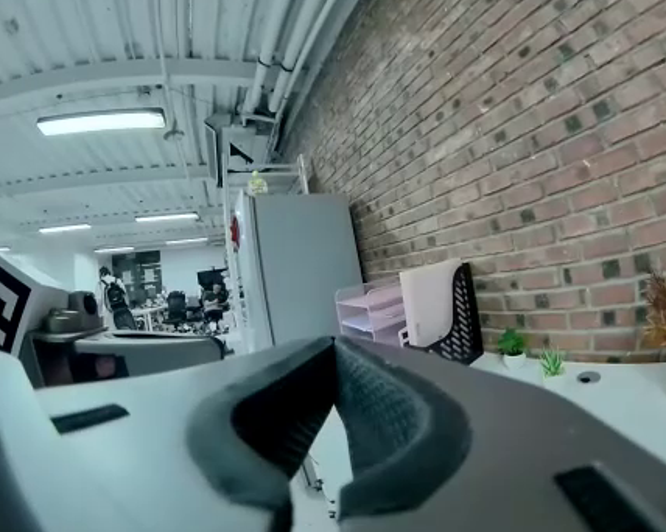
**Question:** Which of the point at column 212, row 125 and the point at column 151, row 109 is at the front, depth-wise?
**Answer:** The point at column 151, row 109.

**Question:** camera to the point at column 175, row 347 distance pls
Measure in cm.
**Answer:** 13.6 cm.

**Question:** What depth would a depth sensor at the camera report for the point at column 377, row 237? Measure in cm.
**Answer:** 113.3 cm.

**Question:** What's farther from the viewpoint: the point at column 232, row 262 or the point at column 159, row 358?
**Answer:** The point at column 232, row 262.

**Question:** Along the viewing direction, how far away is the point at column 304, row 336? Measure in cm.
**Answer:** 103.7 cm.

